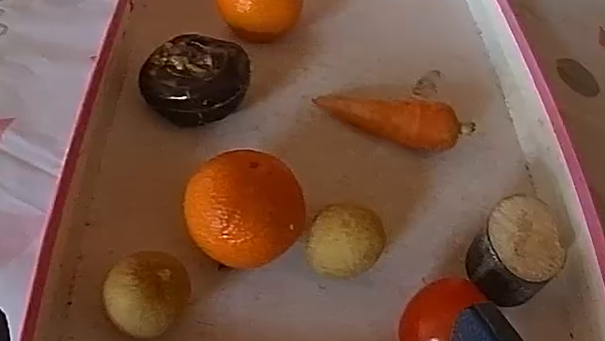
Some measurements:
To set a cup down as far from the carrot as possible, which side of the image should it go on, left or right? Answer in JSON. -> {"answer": "left"}
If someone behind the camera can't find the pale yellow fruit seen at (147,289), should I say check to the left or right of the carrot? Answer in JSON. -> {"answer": "left"}
